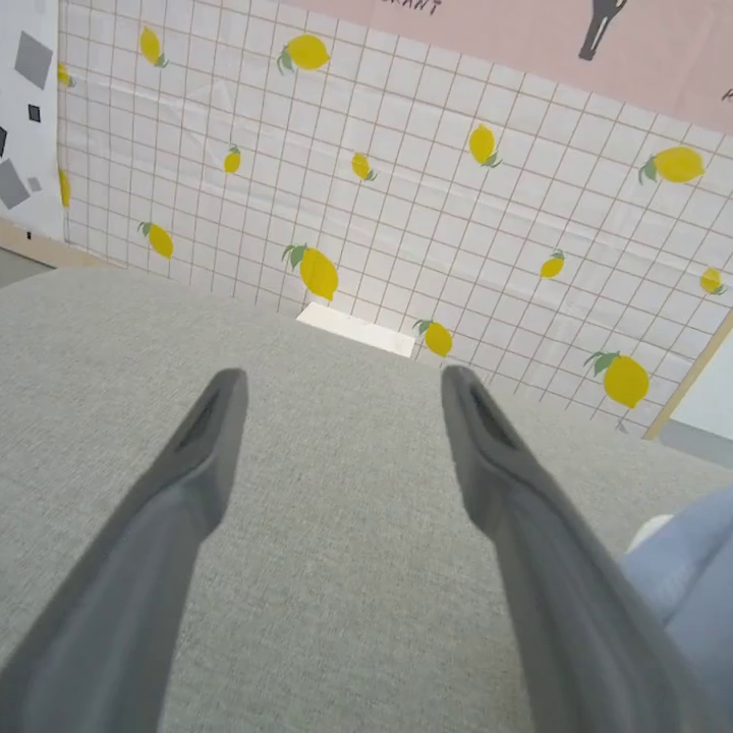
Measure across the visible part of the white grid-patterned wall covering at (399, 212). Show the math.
True size ≈ 46.6 cm
Opposite edges: (365, 318), (451, 52)
Apparent size = √((451 − 365)² + (318 − 52)²) = 280 px
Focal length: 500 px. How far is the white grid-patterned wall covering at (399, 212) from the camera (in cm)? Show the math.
Depth = focal length × true size ÷ apparent size = 500 × 46.6 ÷ 280 = 83.2 cm
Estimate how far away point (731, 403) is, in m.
1.03
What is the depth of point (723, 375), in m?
1.01
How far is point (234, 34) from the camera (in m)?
0.82
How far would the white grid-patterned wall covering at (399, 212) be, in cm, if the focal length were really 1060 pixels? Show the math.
Depth = focal length × true size ÷ apparent size = 1060 × 46.6 ÷ 280 = 176.4 cm
